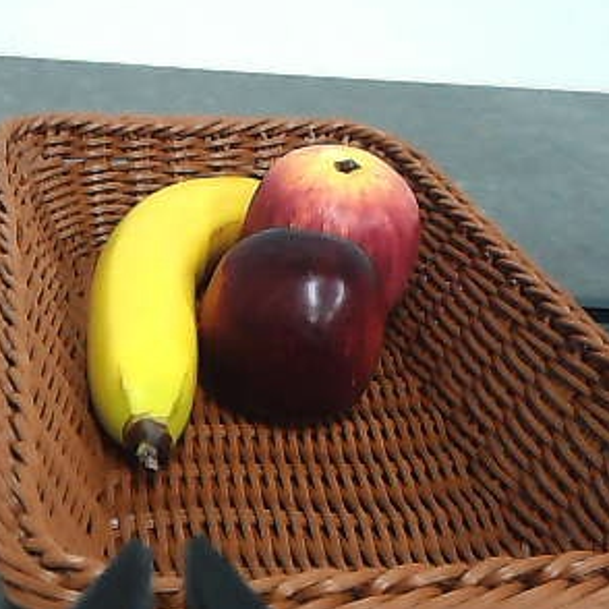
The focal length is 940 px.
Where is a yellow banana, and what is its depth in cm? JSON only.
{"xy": [156, 257], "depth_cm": 34.0}
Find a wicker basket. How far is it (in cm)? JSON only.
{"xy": [518, 496], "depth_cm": 29.7}
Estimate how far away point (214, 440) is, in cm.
31.8
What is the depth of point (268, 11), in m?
0.692
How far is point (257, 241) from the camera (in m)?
0.321
